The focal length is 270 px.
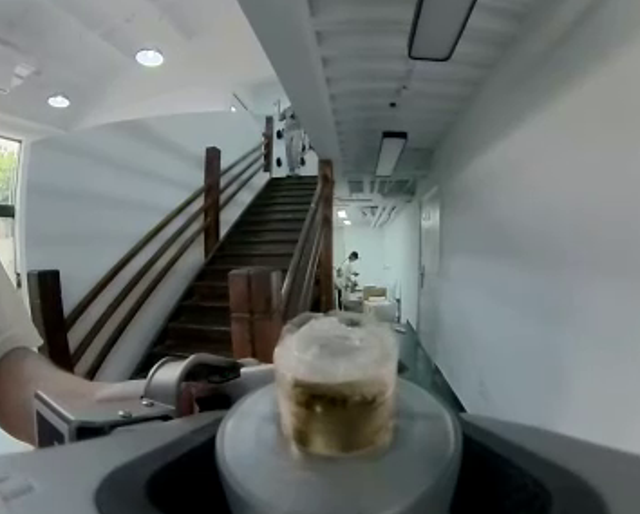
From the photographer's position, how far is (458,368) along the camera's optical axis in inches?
87.99

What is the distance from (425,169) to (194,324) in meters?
3.347

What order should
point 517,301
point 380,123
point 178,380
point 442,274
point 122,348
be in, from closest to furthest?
point 178,380 → point 517,301 → point 122,348 → point 380,123 → point 442,274

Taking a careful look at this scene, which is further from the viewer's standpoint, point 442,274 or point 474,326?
point 442,274

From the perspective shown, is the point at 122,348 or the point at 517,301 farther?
the point at 122,348

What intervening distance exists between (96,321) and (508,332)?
2.770 metres

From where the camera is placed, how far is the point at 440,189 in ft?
9.799

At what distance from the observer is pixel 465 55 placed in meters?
1.403

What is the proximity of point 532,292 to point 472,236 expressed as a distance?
3.093ft

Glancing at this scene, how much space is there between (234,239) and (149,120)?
5.555ft

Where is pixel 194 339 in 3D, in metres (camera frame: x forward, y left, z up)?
(2.216, 1.098, -0.699)

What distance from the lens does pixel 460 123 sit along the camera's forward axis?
2.215 metres

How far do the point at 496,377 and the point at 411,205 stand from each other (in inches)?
145.28

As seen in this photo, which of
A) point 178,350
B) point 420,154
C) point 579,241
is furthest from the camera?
point 420,154

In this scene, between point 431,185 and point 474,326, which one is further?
point 431,185

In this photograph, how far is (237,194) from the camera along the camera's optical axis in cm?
408.8

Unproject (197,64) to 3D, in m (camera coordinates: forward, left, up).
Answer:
(5.003, 2.622, 4.092)

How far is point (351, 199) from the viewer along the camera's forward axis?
4.954m

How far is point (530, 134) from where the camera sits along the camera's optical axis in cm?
114.9

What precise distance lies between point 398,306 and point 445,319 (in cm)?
281.3

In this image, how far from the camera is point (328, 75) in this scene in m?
1.794

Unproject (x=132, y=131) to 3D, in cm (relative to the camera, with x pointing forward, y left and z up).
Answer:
(206.3, 163.1, 110.4)

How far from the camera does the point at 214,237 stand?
3.276 metres
